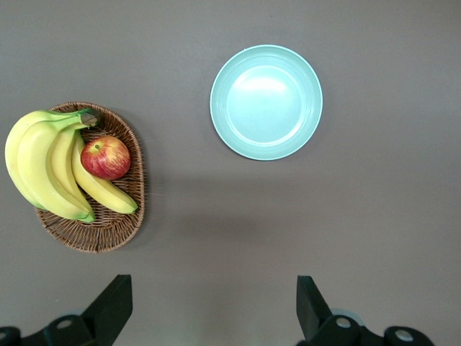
Q: Which would take fewer copies to span the length of a table: the red-yellow apple at pixel (106, 158) or the plate at pixel (266, 100)?
A: The plate.
Q: If each were laid down on its own shelf, which would need the shorter shelf, the plate at pixel (266, 100) or the red-yellow apple at pixel (106, 158)?
A: The red-yellow apple.
Q: If the camera pans steadily, which direction, left or right, keeps the red-yellow apple at pixel (106, 158) in view the longest?
A: Left.
Q: Is a leftward sweep from the image centre the one that risks meeting the red-yellow apple at pixel (106, 158)?
A: Yes.
